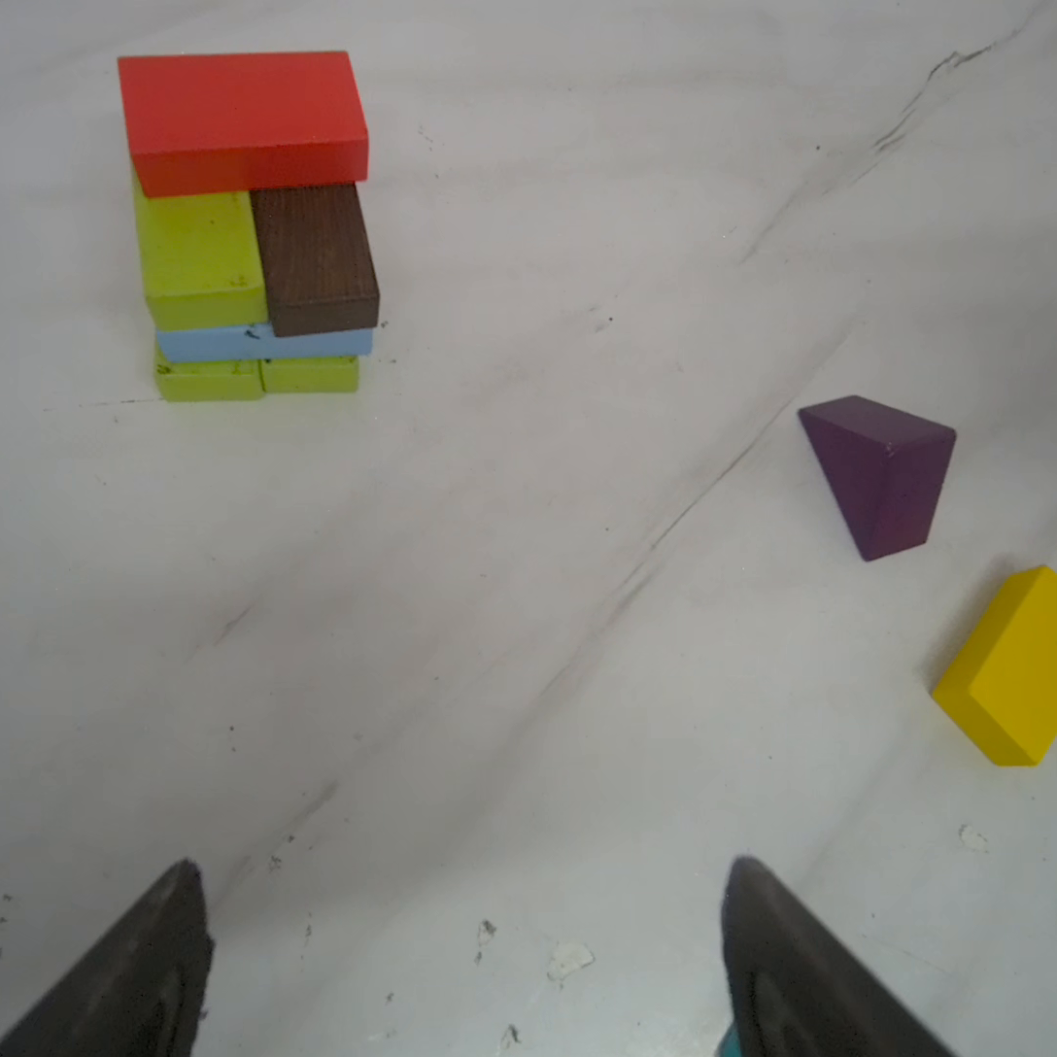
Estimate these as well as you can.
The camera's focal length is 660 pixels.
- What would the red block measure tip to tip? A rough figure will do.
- approximately 2 inches
